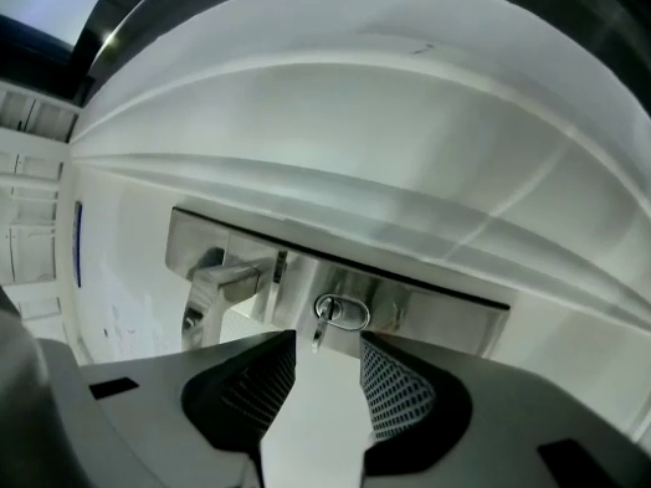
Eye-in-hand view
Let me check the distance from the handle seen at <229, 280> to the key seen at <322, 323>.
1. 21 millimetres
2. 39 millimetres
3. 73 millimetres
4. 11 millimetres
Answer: 3.
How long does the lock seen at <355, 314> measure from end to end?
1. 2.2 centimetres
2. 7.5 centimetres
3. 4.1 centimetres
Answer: 3.
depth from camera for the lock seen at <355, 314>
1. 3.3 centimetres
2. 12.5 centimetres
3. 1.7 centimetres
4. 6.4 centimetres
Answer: 2.
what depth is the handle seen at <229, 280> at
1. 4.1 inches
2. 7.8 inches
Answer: 1.
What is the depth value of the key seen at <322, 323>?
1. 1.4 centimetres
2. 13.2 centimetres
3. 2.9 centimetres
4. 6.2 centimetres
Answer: 2.
